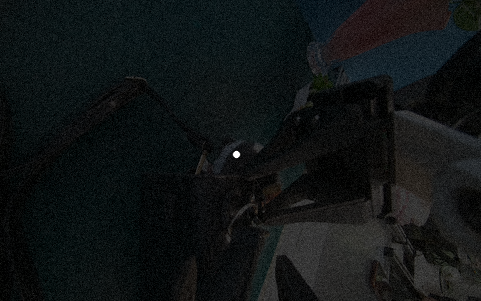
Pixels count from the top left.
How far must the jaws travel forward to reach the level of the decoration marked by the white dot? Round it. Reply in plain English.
Around 11 cm forward.
